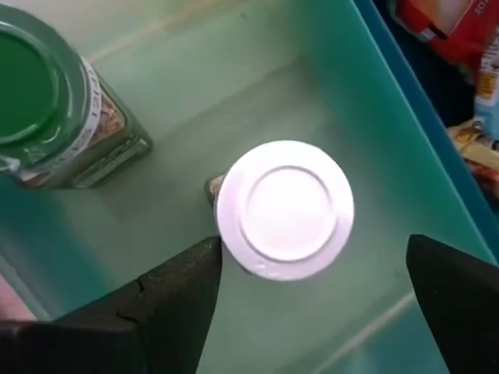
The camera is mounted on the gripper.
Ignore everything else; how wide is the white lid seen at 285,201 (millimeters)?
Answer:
The true width of the white lid seen at 285,201 is 45 mm.
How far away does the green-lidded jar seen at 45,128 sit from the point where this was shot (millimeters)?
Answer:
The distance between the lens and the green-lidded jar seen at 45,128 is 90 mm.
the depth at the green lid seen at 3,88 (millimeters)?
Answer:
From where the picture was taken, the green lid seen at 3,88 is about 87 mm away.
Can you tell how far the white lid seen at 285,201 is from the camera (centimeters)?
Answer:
Relative to the camera, the white lid seen at 285,201 sits at a depth of 11.0 cm.
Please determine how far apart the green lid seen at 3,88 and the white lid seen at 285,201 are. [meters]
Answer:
The segment joining the green lid seen at 3,88 and the white lid seen at 285,201 has a length of 0.083 m.
